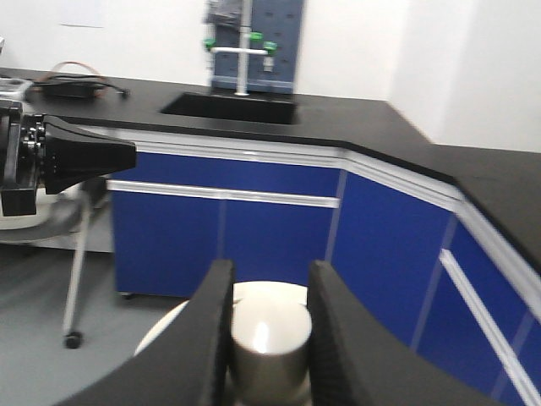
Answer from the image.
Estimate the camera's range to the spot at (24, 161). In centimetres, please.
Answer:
30.8 cm or so.
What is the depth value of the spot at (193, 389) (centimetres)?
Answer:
Depth: 6.5 cm.
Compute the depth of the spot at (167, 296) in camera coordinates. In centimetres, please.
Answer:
173.0 cm.
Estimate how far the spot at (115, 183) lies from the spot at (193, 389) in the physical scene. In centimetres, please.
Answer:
Looks like 146.8 cm.
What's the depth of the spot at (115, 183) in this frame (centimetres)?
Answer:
Roughly 143.8 cm.
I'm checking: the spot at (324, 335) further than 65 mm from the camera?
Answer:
yes
